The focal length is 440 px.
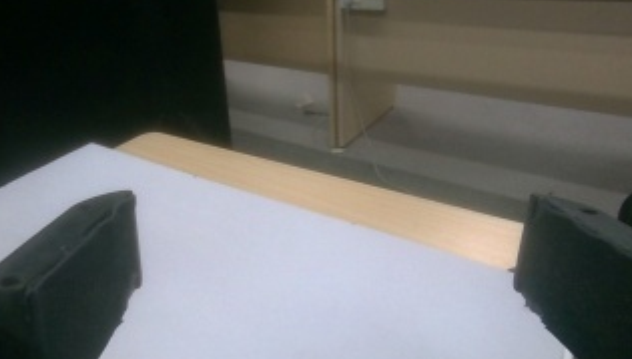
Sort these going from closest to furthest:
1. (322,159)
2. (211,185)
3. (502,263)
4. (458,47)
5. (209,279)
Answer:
(209,279), (502,263), (211,185), (458,47), (322,159)

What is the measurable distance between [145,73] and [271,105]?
0.927 m

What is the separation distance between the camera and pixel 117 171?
1.642ft

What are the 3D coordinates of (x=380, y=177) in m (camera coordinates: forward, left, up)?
(1.721, -0.246, 0.007)

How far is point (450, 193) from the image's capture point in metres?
1.620

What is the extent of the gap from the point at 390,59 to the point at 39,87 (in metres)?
1.177

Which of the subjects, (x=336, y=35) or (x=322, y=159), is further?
(x=322, y=159)

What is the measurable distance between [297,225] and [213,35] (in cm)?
113.2

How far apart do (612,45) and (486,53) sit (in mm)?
339

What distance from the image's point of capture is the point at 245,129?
7.113 ft

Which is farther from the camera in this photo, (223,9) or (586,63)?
(223,9)

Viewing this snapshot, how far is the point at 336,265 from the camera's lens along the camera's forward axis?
0.357 meters

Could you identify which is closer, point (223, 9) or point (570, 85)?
point (570, 85)

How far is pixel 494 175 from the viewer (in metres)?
1.715

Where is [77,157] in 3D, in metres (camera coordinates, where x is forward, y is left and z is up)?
(0.533, 0.304, 0.028)

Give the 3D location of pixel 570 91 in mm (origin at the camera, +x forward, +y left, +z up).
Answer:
(1423, -798, 277)

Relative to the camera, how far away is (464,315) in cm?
30.9

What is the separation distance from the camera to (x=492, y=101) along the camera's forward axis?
7.664ft

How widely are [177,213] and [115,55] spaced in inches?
48.30

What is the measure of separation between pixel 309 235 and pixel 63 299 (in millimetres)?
328

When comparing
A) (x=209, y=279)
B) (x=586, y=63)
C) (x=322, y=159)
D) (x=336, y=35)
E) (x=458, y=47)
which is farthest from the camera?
(x=322, y=159)

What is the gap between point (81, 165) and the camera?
0.516 metres

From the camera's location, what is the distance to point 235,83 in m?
2.745
